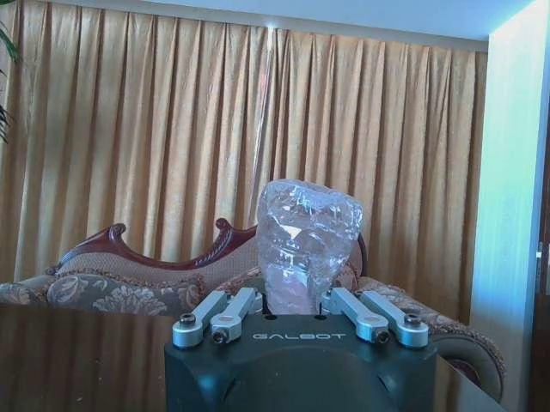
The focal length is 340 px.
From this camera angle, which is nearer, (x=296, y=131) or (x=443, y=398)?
(x=443, y=398)

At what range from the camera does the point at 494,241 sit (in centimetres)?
187.1

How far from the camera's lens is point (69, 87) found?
2322 mm

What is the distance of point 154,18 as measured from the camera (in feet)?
7.732

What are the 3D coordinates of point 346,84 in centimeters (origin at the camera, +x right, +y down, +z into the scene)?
(55.2, -91.0, 245.8)

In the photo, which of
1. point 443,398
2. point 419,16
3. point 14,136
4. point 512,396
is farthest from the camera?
point 14,136

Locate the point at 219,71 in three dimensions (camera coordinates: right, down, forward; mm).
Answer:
(-368, -972, 2377)

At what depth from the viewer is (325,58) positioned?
245.1cm

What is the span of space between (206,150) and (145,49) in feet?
2.748

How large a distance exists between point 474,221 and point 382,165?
77.5 cm

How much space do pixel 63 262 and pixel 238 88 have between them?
155.1cm

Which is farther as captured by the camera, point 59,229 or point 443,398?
point 59,229

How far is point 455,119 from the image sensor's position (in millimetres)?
2485

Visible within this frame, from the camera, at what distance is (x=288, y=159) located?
2.417 meters

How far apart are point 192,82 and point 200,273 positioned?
4.513 feet

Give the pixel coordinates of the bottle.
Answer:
(305,245)

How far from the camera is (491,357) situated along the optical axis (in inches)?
39.21

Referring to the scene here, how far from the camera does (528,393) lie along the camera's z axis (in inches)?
60.63
